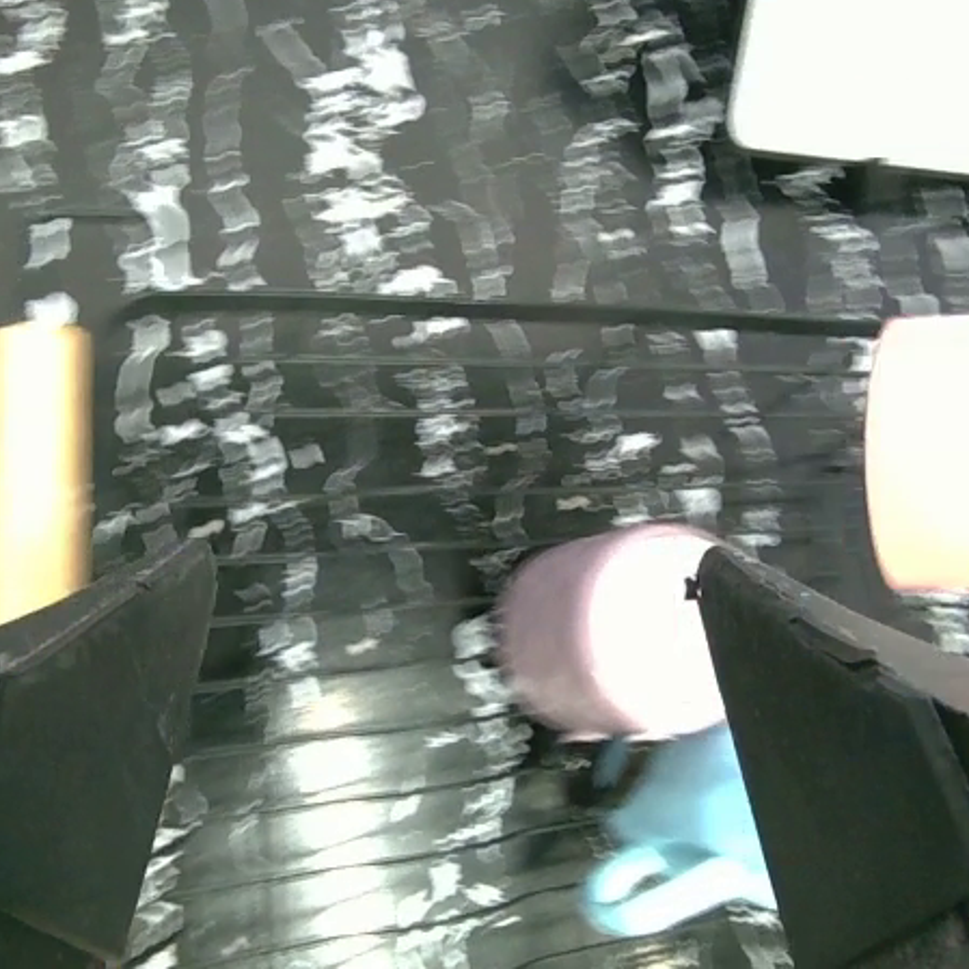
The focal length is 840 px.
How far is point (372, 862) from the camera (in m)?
0.370
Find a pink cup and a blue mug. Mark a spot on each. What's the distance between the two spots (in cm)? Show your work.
Pink cup: pixel (603, 635), depth ~ 31.7 cm
Blue mug: pixel (689, 860), depth ~ 32.4 cm
Offset across the image ~ 9.6 cm
Depth offset = 32.4 - 31.7 = 0.7 cm
Distance = sqrt(offset across the image**2 + depth offset**2) = sqrt(9.6**2 + 0.7**2) = 9.6 cm
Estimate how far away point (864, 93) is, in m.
0.545
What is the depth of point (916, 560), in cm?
20.3
